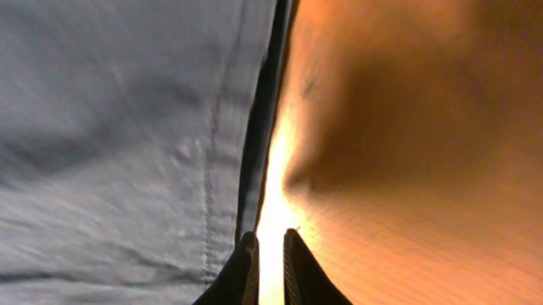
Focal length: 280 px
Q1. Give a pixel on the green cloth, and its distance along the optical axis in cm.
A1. I can't answer that: there isn't a green cloth in the photo.

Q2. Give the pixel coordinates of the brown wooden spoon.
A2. There isn't a brown wooden spoon in this view.

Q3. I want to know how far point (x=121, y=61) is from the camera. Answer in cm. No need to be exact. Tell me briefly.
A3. Somewhere near 11 centimetres.

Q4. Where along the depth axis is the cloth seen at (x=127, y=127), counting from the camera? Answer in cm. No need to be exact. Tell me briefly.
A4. 11 centimetres, roughly.

